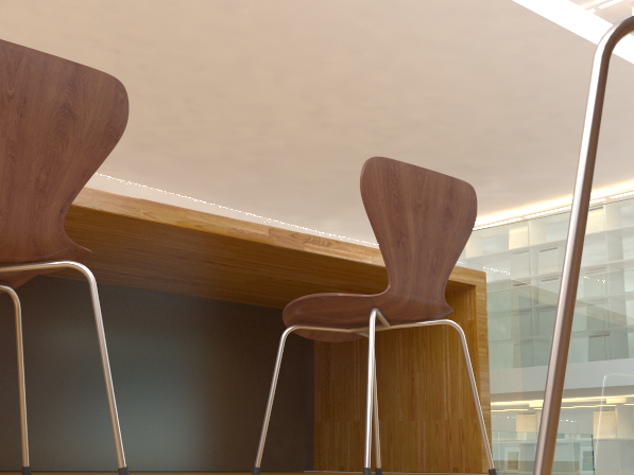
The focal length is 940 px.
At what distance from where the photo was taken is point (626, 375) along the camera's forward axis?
103 inches

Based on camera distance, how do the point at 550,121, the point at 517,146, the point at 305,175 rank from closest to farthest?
the point at 550,121 → the point at 517,146 → the point at 305,175

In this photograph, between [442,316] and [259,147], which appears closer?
[442,316]

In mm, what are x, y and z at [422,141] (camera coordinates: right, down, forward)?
(925, -845, 8438)

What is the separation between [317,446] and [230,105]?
5.01m

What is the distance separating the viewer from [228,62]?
7.13 m

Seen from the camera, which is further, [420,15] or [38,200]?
[420,15]

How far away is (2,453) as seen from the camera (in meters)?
2.50

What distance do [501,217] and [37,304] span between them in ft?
27.9

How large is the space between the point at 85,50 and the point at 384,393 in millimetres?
4710

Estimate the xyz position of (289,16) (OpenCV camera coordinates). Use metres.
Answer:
(-0.19, -1.50, 6.48)

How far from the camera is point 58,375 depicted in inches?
104

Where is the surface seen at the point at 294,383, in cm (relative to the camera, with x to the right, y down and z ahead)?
(-8, 51, 325)

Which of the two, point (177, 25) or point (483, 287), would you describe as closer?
point (483, 287)

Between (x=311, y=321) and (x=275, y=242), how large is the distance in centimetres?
23

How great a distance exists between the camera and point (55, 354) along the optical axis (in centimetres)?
266

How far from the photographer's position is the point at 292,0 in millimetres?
6288

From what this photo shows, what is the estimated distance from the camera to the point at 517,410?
9.23 feet

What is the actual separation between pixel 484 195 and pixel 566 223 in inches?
277

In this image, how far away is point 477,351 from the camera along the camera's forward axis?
2.81 m

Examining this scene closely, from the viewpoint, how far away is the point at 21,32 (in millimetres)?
6656

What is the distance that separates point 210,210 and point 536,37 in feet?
15.1

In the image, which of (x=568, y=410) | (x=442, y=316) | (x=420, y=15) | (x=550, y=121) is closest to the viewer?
(x=442, y=316)
